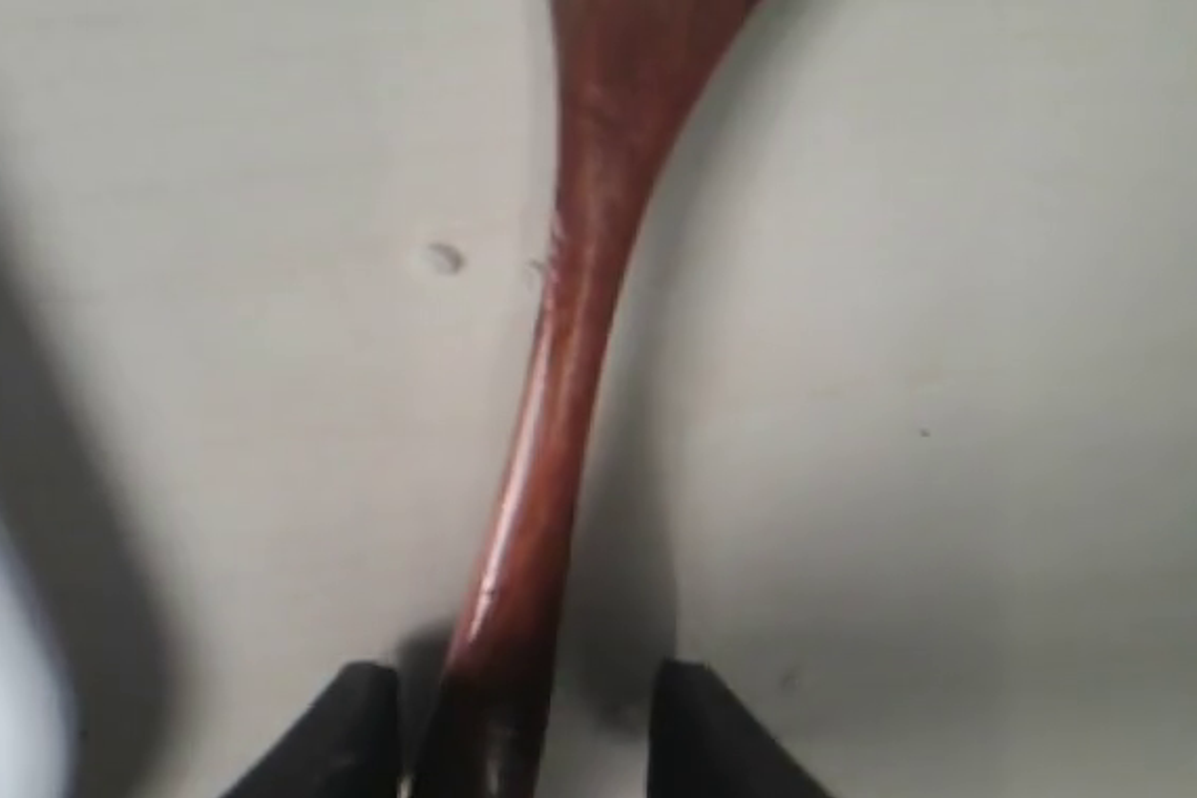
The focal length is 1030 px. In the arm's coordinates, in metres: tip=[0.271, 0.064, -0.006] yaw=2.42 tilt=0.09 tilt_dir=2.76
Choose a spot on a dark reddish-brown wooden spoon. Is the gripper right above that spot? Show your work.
Dark reddish-brown wooden spoon: pixel (635, 57)
Spot straight below the gripper: (532, 736)
Gap right in the picture ≈ 0.008 m
Gap up in the picture ≈ 0.074 m
Picture right, in the arm's axes = (cos(yaw), sin(yaw)) = (cos(2.42), sin(2.42)) = (-0.751, 0.661)
Picture up, in the arm's axes = (-sin(yaw), cos(yaw)) = (-0.661, -0.751)
Move = gap right * picture right + gap up * picture up = 0.008 * (-0.751, 0.661) + 0.074 * (-0.661, -0.751) = (-0.055, -0.050) m
Target = tip + move = (0.271, 0.064) + (-0.055, -0.050) = (0.216, 0.014) m
Length of the move = sqrt((-0.055)^2 + (-0.050)^2) = 0.074 m
Lined up (within 0.02 m)? 0.074 >= 0.02, so no
